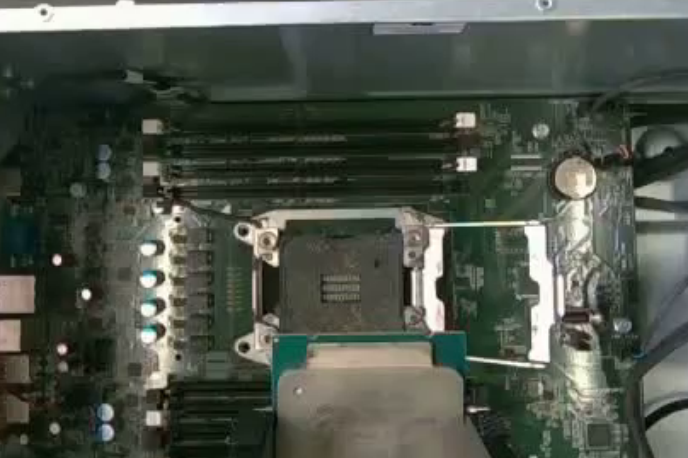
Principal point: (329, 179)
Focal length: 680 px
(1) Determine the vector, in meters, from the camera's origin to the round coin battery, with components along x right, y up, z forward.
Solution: [0.116, 0.002, 0.323]
